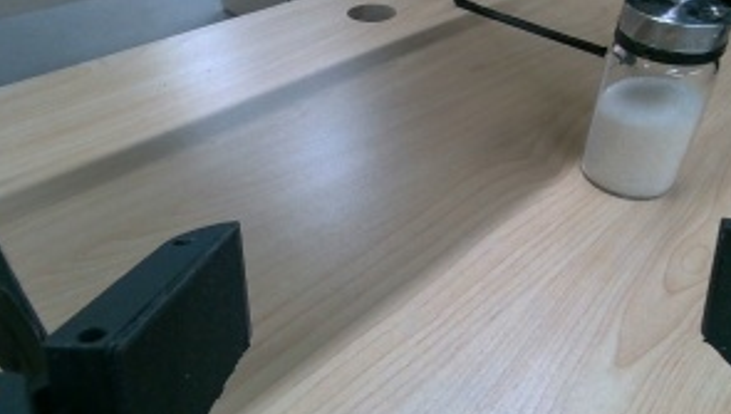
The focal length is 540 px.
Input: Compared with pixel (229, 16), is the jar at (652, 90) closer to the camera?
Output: Yes
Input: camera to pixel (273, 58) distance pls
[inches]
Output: Approx. 19.5 in
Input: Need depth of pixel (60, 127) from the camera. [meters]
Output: Approx. 0.419 m
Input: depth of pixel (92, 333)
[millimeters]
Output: Approx. 68 mm
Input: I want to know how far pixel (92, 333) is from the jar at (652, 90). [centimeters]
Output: Approx. 29.5 cm
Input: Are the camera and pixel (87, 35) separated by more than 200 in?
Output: No
